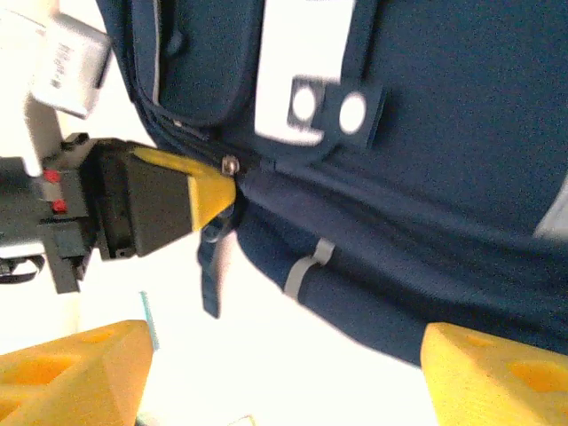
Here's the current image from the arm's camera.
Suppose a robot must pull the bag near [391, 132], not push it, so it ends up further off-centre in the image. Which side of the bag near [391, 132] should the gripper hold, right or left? right
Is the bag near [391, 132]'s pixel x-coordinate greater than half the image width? yes
